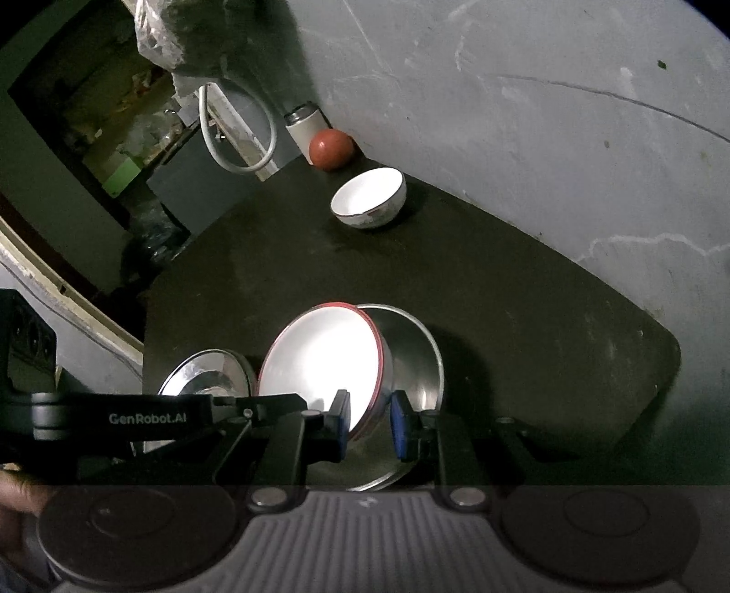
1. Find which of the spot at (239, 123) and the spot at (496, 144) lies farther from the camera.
The spot at (239, 123).
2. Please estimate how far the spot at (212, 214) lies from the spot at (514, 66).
About 1.274 m.
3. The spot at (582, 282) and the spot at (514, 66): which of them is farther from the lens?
The spot at (582, 282).
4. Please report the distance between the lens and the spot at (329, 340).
About 0.186 m.
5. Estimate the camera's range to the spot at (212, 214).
About 1.192 m.
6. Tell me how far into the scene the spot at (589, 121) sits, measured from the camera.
About 0.142 m.
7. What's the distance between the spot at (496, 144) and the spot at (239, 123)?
About 0.785 m.
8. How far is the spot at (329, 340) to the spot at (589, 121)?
About 0.198 m.
